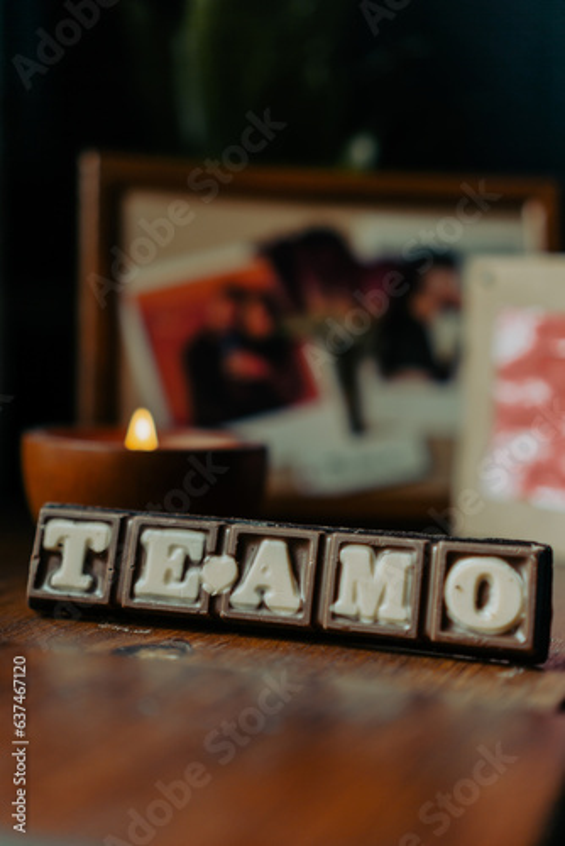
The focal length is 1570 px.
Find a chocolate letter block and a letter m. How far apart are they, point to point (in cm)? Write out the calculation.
Chocolate letter block: at (303, 577), depth ~ 44.7 cm
Letter m: at (374, 584), depth ~ 44.0 cm
Difference in the image plane ~ 2.0 cm
Depth difference = 44.7 - 44.0 = 0.7 cm
Total distance = sqrt(difference in the image plane**2 + depth difference**2) = sqrt(2.0**2 + 0.7**2) = 2.1 cm
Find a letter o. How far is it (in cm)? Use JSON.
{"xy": [496, 601], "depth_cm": 43.0}
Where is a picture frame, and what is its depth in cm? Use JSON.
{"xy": [247, 205], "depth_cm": 67.4}
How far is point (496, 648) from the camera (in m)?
0.43
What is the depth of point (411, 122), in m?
0.76
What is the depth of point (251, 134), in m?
0.71
